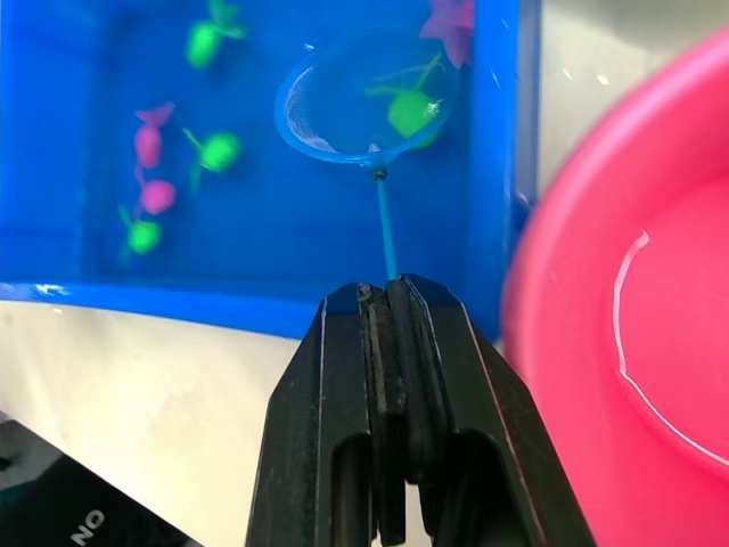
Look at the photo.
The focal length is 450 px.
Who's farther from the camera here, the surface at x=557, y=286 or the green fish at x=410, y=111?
The green fish at x=410, y=111

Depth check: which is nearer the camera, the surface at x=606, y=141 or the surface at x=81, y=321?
The surface at x=606, y=141

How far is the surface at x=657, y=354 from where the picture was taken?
~13.5 cm

